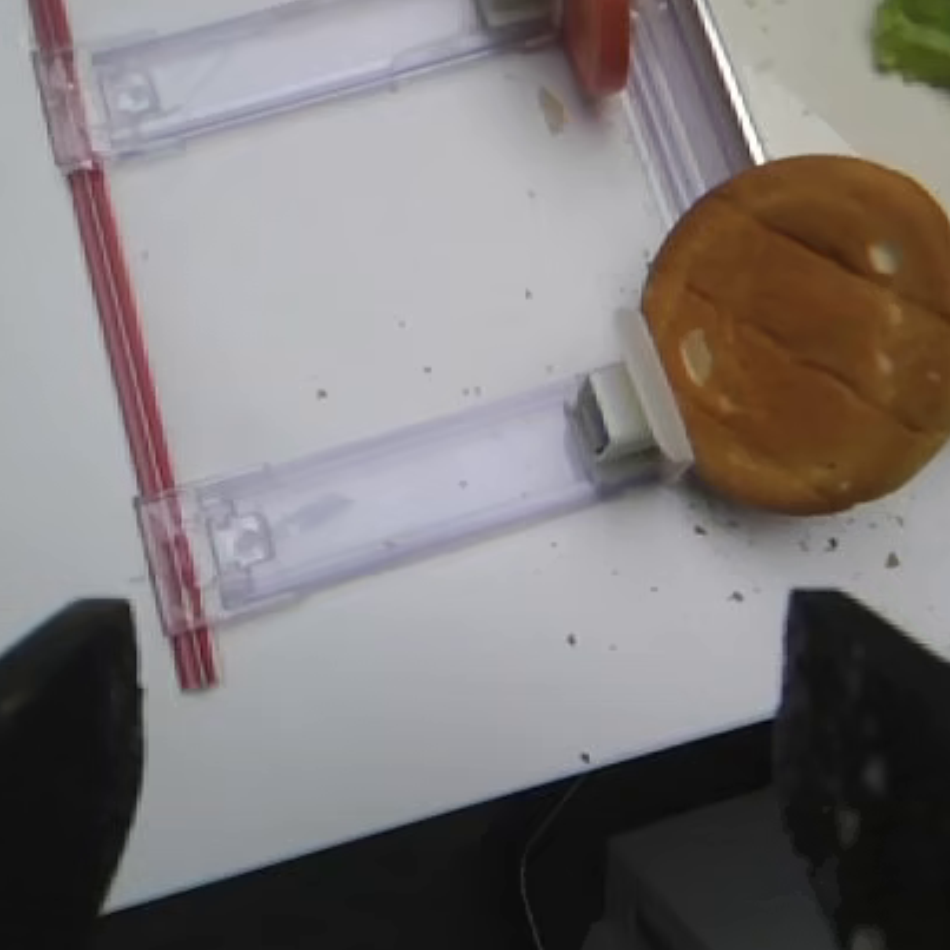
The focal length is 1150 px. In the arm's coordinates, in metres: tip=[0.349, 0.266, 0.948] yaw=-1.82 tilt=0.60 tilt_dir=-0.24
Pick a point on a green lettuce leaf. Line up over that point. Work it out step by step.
Green lettuce leaf: pixel (946, 27)
Where the gripper would land: (455, 674)
Gap right in the image: about 0.140 m
Gap up in the image: about 0.179 m
Image right, in the arm's axes = (cos(yaw), sin(yaw)) = (cos(-1.82), sin(-1.82)) = (-0.247, -0.969)
Image up, in the arm's axes = (-sin(yaw), cos(yaw)) = (0.969, -0.247)
Move = gap right * image right + gap up * image up = 0.140 * (-0.247, -0.969) + 0.179 * (0.969, -0.247) = (0.139, -0.180) m
Target = tip + move = (0.349, 0.266) + (0.139, -0.180) = (0.488, 0.086) m
Length of the move = sqrt(0.139^2 + (-0.180)^2) = 0.227 m
Lined up to begin with (within 0.02 m)? 0.227 >= 0.02, so no
